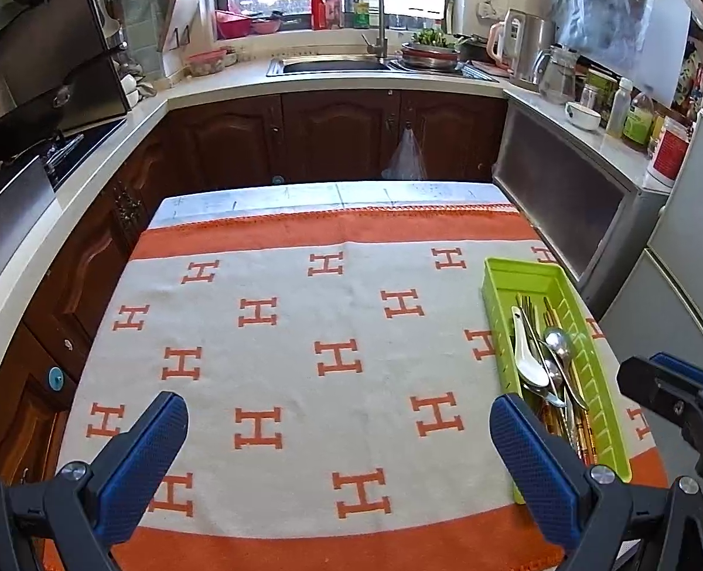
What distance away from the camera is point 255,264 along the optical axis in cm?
48.1

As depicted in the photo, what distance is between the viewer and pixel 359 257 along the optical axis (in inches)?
19.47

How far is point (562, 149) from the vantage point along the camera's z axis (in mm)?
802

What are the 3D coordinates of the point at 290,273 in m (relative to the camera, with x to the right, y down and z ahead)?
(-0.080, -0.016, 0.470)

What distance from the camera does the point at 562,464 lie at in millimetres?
71

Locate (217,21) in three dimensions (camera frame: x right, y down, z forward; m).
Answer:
(-0.549, -1.127, 1.150)

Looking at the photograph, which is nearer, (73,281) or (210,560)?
(210,560)

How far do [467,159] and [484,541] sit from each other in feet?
3.935

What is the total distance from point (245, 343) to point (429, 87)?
97.5 centimetres

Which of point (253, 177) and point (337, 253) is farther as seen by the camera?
point (253, 177)

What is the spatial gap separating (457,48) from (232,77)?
3.049 feet

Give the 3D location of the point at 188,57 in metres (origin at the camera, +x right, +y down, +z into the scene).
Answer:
(-0.614, -0.889, 1.085)

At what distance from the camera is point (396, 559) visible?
0.755 ft

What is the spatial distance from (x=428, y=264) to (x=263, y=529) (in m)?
0.384

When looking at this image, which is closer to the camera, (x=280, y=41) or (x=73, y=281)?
(x=73, y=281)

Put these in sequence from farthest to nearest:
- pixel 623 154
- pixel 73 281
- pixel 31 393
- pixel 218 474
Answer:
1. pixel 623 154
2. pixel 73 281
3. pixel 31 393
4. pixel 218 474

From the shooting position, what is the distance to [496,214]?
596 mm

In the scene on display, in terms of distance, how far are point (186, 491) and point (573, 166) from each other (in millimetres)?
1016

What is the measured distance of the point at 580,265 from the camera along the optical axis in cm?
79.4

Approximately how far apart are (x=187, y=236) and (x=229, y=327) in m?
0.213

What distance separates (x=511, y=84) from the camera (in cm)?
106.5

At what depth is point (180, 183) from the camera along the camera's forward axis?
3.457ft

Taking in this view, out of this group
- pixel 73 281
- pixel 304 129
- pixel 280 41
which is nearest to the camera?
pixel 73 281
